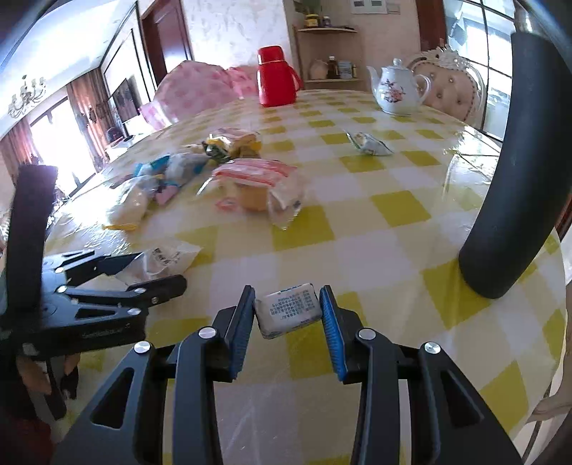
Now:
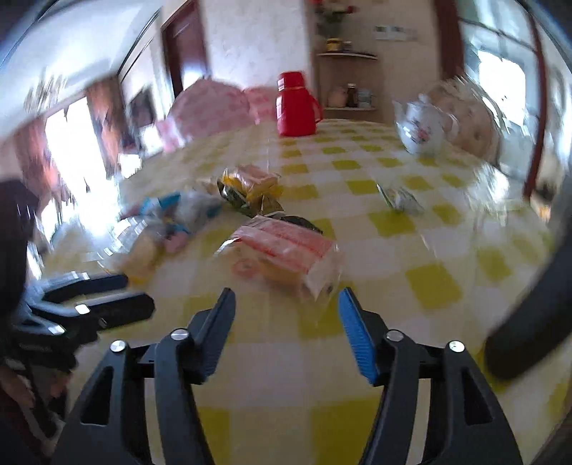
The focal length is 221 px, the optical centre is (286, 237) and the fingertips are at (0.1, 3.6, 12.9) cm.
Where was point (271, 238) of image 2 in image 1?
[244, 167]
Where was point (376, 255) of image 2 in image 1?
[344, 186]
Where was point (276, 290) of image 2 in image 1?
[253, 215]
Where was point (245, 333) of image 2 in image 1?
[226, 252]
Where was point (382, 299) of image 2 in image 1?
[349, 217]
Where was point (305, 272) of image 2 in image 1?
[272, 185]
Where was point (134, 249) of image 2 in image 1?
[128, 201]
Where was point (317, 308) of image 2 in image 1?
[286, 218]
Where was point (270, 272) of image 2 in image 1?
[246, 197]
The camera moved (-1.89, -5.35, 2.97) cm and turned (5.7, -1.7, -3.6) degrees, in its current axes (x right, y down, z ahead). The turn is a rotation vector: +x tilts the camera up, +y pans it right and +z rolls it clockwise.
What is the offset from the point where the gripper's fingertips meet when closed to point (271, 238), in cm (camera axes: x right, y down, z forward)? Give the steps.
Same point in image 1: (244, 167)
Lens distortion: too large to triangulate
Estimated depth ≈ 20.0 cm
Right of the camera = (x − centre x) × depth / focal length = (271 − 286) × 20.0 / 221 = -1.4 cm
Down from the camera = (y − centre y) × depth / focal length = (238 − 237) × 20.0 / 221 = 0.1 cm
Offset = (right, down, depth) − fingertips = (-1.4, 0.1, 20.0) − (0.1, 3.6, 12.9) = (-1.5, -3.5, 7.1) cm
If I closed now, would that point be between the fingertips? no
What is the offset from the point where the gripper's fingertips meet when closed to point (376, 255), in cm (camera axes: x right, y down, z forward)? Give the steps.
Same point in image 1: (344, 186)
Lens distortion: too large to triangulate
Estimated depth ≈ 23.8 cm
Right of the camera ≈ 10.3 cm
Down from the camera ≈ 2.0 cm
Offset = (right, down, depth) − fingertips = (10.3, 2.0, 23.8) − (0.1, 3.6, 12.9) = (10.2, -1.6, 10.9) cm
If I closed now, would that point be between the fingertips? no
